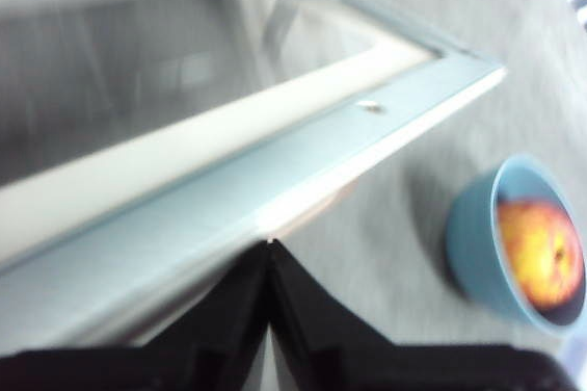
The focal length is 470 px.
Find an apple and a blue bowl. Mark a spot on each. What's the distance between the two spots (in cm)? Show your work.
Apple: pixel (539, 236), depth ≈ 32.6 cm
Blue bowl: pixel (474, 246), depth ≈ 31.3 cm
Difference across the image ≈ 5.1 cm
Depth difference = 32.6 - 31.3 = 1.3 cm
Total distance = √(difference across the image² + depth difference²) = √(5.1² + 1.3²) = 5.3 cm
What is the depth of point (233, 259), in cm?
12.1
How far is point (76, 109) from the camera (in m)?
0.245
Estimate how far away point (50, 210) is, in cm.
12.0
